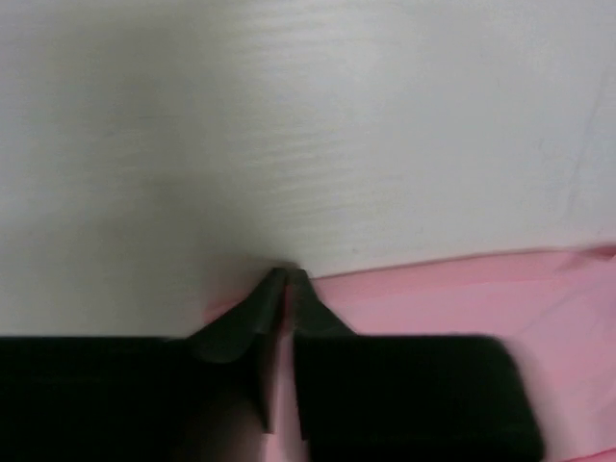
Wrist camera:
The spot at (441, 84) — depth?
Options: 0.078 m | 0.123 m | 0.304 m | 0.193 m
0.123 m
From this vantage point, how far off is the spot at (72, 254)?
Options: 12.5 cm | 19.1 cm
12.5 cm
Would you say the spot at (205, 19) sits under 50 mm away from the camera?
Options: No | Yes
No
